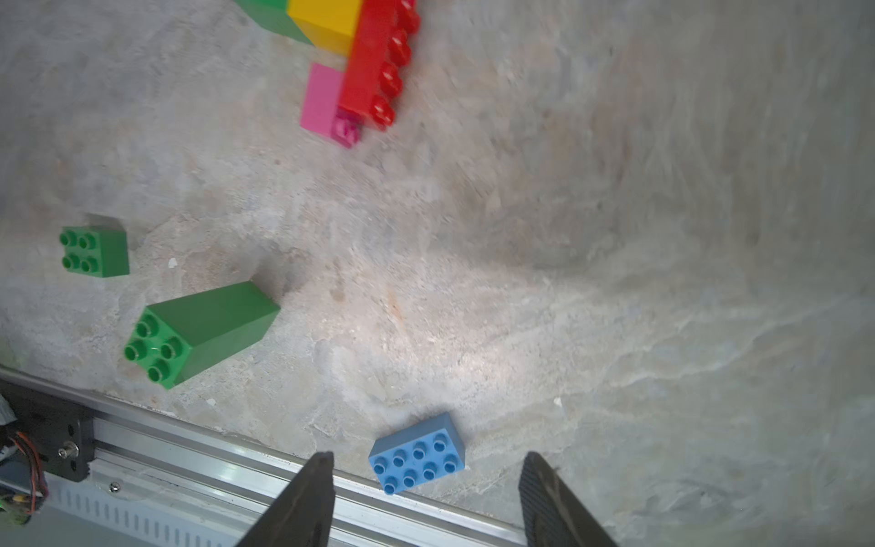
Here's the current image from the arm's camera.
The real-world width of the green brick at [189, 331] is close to 0.043 meters.
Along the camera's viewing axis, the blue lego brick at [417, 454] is 0.218 meters out.
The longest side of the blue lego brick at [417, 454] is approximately 0.066 meters.
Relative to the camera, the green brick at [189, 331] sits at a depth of 0.168 meters.
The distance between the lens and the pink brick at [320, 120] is 0.175 meters.
